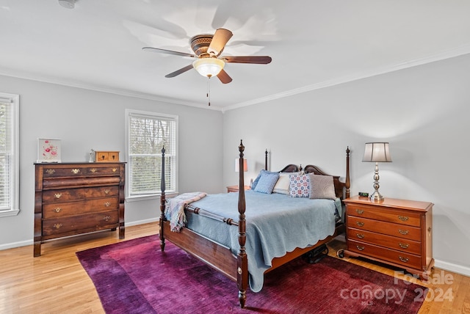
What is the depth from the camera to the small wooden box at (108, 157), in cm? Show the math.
Edge pixels: (94, 156), (119, 156)
Physical size parallel to the image plane: about 40.1 cm
Size in pixels = 119 - 94 = 25 px
Focal length: about 250 px
Depth = focal length * physical size / size in pixels = 250 * 40.1 / 25 = 401.0 cm
